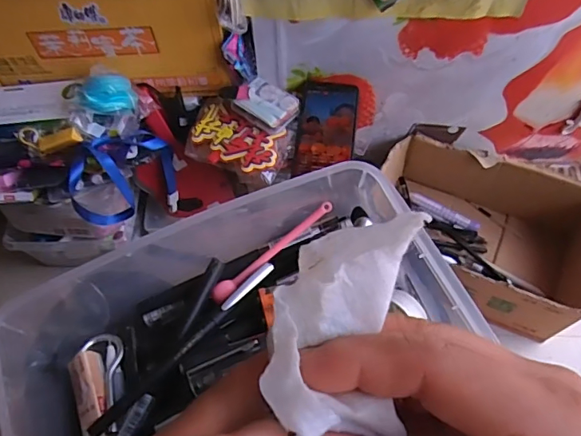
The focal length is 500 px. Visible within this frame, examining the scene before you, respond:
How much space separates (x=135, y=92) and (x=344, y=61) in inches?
11.41

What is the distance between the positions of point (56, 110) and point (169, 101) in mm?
151

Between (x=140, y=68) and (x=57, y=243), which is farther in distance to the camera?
(x=57, y=243)

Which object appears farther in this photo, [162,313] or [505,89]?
[505,89]

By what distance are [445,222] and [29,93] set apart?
0.675m

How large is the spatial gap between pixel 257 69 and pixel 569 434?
0.630 metres

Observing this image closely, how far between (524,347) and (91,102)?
71.9 cm

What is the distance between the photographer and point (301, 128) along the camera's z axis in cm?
66.9

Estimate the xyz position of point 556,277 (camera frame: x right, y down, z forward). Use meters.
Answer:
(0.413, 0.092, 0.780)

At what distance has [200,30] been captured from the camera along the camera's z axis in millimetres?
630

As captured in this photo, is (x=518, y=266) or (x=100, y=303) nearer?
(x=100, y=303)

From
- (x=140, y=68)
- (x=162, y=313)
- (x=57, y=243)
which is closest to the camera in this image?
(x=162, y=313)

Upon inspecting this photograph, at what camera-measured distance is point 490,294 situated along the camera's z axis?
71.0 cm

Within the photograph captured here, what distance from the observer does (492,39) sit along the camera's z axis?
63.1 centimetres

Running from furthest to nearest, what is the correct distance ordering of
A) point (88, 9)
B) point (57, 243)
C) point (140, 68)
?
point (57, 243) > point (140, 68) > point (88, 9)

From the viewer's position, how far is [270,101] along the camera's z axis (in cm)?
67.3

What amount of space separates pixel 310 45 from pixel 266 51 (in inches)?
2.27

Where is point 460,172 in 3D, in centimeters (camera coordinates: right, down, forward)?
(27.4, -7.4, 80.5)

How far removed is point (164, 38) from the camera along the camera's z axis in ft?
2.105

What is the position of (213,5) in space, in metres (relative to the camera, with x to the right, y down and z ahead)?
(-0.093, -0.256, 0.597)

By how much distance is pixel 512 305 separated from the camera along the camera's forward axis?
703 mm

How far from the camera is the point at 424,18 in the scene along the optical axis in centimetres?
60.6

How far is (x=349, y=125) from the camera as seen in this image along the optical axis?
662 mm
